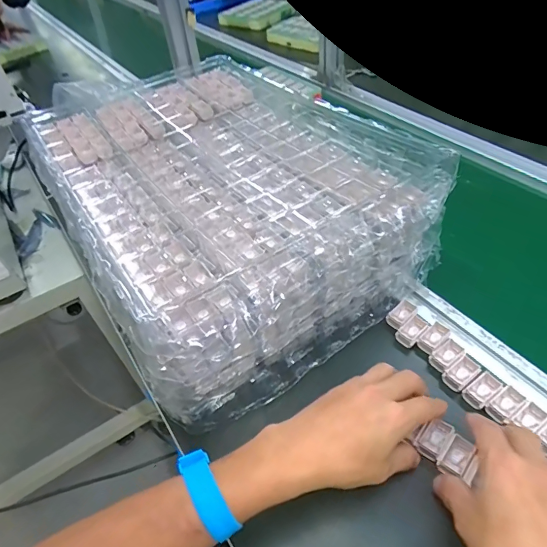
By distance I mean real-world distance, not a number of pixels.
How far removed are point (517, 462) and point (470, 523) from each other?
53 millimetres

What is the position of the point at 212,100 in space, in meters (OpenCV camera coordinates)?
(-0.093, -0.262, 0.611)

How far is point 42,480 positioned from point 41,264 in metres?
0.592

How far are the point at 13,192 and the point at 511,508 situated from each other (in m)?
0.987

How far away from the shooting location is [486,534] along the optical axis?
25.4 centimetres

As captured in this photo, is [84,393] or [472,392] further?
[84,393]

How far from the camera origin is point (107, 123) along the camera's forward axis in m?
0.577

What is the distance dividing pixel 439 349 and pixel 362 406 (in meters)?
0.159

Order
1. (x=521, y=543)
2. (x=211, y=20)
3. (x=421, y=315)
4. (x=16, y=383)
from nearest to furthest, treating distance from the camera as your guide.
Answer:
(x=521, y=543) < (x=421, y=315) < (x=16, y=383) < (x=211, y=20)

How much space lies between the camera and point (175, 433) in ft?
1.374

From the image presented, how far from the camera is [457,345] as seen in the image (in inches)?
16.82

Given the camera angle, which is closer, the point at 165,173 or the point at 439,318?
the point at 439,318

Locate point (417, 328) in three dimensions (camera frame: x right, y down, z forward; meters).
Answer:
(0.163, 0.062, 0.457)

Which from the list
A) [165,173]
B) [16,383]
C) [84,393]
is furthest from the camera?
[16,383]

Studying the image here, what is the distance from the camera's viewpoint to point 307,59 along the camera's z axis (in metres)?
1.144

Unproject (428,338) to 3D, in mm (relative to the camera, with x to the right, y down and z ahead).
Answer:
(171, 72, 443)

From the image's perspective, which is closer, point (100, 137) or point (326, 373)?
point (326, 373)

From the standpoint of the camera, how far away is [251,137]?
55.7 centimetres

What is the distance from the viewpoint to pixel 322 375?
0.431m

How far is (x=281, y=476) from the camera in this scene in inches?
11.26

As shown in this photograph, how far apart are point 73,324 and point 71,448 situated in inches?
19.39

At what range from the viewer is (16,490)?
955mm

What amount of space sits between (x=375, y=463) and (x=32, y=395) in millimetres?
1390
